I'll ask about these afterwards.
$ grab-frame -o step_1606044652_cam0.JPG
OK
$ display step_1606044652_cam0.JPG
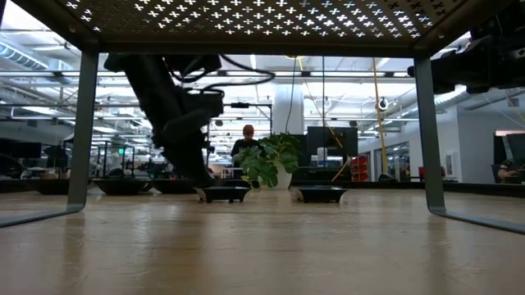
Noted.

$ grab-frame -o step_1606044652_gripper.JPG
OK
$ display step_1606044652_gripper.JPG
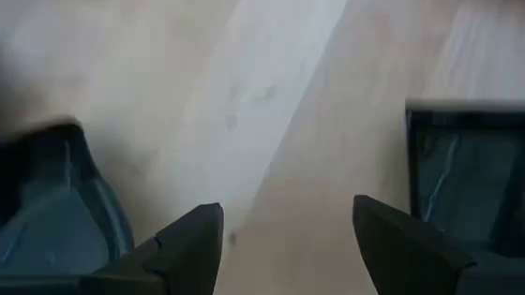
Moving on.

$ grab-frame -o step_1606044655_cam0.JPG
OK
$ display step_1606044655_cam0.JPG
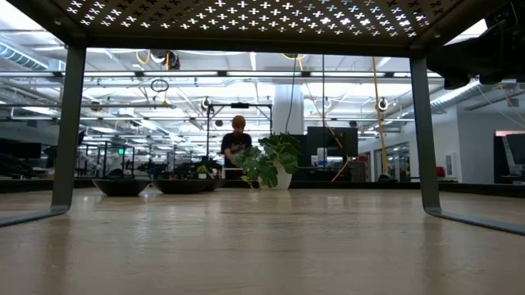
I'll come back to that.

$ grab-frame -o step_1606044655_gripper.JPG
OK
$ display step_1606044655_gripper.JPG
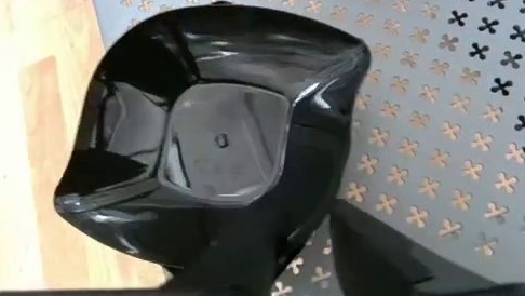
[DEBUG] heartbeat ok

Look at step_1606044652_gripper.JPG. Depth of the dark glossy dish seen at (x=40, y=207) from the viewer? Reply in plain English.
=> The estimated depth of the dark glossy dish seen at (x=40, y=207) from the camera is 100 mm.
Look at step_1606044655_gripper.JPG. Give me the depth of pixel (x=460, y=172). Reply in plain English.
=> The distance between the lens and pixel (x=460, y=172) is 264 mm.
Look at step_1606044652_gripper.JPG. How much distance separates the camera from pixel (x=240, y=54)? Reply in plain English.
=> Pixel (x=240, y=54) lies at roughly 135 mm from the camera.
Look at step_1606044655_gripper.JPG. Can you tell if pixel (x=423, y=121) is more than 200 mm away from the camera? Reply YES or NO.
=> YES
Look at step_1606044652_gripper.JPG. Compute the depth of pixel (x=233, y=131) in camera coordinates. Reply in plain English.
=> From where the picture was taken, pixel (x=233, y=131) is about 129 mm away.
